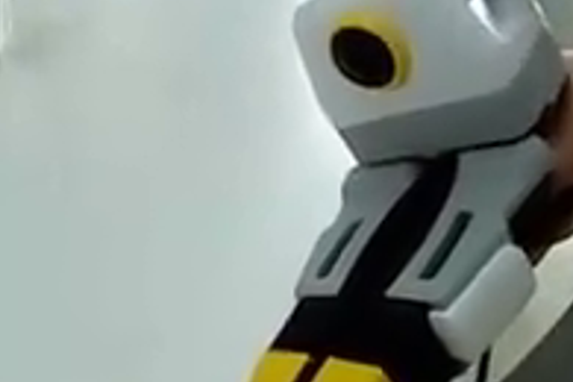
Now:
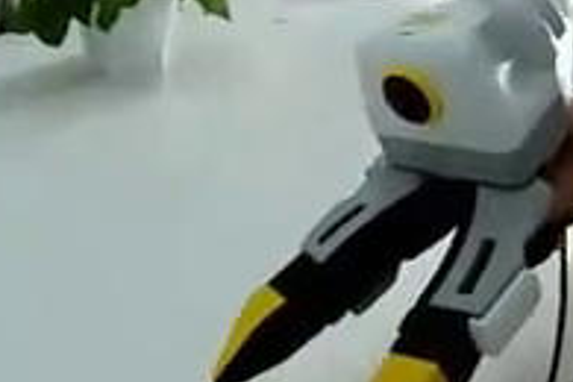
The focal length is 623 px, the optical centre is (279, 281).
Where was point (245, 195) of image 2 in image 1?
[79, 182]
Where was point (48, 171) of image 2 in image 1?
out of view
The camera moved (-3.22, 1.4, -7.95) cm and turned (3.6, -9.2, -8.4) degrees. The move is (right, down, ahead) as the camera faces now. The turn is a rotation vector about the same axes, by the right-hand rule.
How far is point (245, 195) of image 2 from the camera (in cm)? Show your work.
In image 1: (79, 182)
Lens distortion: too large to triangulate
Estimated depth ~ 50.7 cm
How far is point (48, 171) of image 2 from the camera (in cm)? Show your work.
In image 1: out of view, so can't triangulate
Estimated depth ~ 55.4 cm
